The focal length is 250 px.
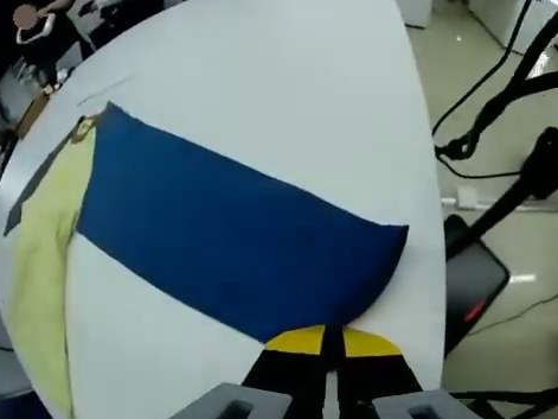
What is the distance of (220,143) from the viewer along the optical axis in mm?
206

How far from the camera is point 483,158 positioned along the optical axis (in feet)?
3.040

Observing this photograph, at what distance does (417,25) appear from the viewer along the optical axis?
4.966 ft

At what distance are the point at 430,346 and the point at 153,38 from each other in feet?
2.449

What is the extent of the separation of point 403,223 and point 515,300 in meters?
1.021

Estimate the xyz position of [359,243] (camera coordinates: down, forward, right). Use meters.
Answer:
(0.019, 0.133, 0.044)

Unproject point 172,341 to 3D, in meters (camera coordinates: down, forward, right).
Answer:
(0.087, 0.144, -0.077)

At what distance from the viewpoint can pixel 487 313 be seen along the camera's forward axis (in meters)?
0.635

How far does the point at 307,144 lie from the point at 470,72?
1.894m

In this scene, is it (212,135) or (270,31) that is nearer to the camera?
(212,135)

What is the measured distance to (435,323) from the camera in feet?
0.353

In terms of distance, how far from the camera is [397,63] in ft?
0.664

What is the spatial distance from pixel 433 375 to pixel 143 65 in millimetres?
576

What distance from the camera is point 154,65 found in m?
0.353

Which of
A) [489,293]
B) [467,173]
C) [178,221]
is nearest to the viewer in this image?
[178,221]

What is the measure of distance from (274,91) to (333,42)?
0.359ft

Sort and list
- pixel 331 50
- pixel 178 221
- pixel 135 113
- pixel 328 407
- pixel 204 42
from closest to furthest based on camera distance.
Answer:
pixel 328 407 → pixel 178 221 → pixel 331 50 → pixel 135 113 → pixel 204 42

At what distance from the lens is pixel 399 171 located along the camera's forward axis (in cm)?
15.2

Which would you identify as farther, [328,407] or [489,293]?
[489,293]

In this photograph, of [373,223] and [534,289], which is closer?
[373,223]

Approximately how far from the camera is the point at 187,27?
41.5 centimetres

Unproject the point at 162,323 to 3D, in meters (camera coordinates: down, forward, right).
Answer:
(0.078, 0.151, -0.085)

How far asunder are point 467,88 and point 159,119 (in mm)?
1730
